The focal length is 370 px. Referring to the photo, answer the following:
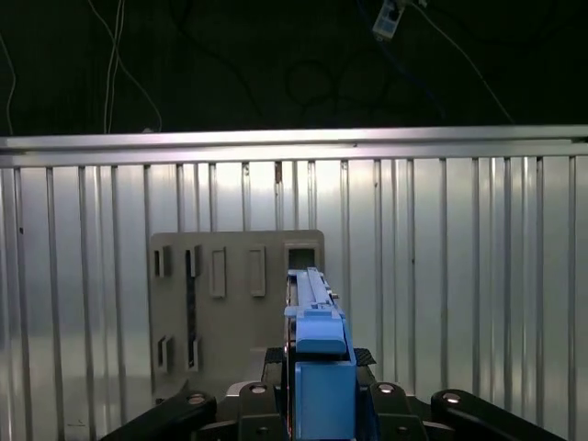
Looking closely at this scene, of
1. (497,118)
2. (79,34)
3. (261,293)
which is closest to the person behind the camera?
(261,293)

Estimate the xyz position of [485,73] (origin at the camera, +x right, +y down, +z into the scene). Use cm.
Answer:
(63.6, -49.5, 118.6)

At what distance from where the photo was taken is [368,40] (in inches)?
47.58

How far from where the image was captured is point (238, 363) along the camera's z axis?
0.442m

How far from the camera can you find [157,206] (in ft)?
1.456

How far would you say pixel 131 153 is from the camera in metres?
0.442

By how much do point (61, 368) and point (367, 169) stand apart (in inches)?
17.96

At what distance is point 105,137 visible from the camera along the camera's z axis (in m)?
0.441

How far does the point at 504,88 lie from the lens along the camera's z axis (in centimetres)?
117.5

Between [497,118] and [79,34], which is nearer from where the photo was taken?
[497,118]

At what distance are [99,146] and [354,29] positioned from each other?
41.34 inches

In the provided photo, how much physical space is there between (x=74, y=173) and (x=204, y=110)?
2.560ft

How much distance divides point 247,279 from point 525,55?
1273 millimetres

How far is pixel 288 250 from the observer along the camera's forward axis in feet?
1.312

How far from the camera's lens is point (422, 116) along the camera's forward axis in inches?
44.82

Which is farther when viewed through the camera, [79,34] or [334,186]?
[79,34]

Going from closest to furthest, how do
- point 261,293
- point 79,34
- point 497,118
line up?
point 261,293
point 497,118
point 79,34

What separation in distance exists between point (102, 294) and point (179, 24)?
1093 mm

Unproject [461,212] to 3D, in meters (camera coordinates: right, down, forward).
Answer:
(0.208, -0.015, 0.445)

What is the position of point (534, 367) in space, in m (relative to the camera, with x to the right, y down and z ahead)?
(0.302, 0.177, 0.448)

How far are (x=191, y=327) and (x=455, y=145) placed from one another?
38.4 centimetres

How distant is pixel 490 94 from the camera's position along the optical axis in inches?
46.69

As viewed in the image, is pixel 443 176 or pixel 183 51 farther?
pixel 183 51
